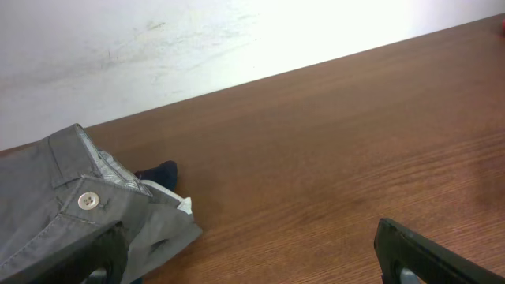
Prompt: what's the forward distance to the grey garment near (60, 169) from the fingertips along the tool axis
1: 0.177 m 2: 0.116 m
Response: 1: 0.177 m

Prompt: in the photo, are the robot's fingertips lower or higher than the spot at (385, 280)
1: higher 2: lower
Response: 1: higher

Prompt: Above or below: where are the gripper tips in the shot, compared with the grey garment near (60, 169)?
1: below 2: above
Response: 1: below

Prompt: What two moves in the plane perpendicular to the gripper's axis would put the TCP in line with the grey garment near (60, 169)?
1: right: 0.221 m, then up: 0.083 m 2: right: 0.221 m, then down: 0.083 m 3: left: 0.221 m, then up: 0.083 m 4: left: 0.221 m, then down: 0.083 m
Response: 4: left: 0.221 m, then down: 0.083 m

